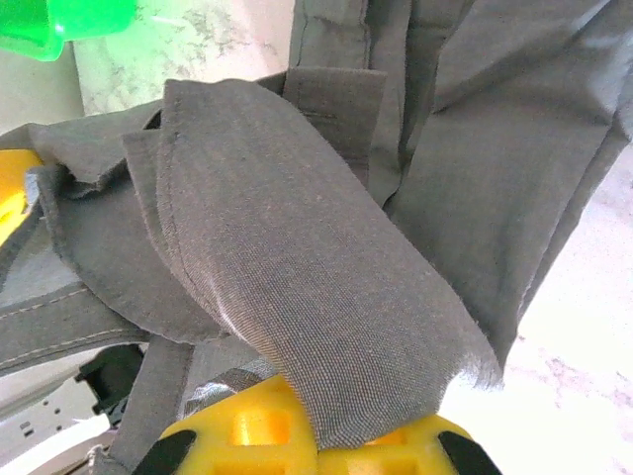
Operator: Depth check: which is nearer the camera, the spot at (506,265) or the spot at (226,239)?
(A) the spot at (226,239)
(B) the spot at (506,265)
Robot: A
Operator: distance camera the spot at (103,399)
(A) 38 inches
(B) 18 inches
Robot: B
Operator: Am I right that the spot at (389,138) is closer to the camera than the spot at (348,383), or not?
(A) No
(B) Yes
Robot: A
Operator: Quick one: how much further out is the spot at (573,128) than the spot at (361,393) in inches? Round it.
Robot: 5 inches.
Operator: How far do you reckon the spot at (506,265) is from the spot at (103,399)?
(A) 13 inches
(B) 26 inches
(C) 18 inches
Robot: C
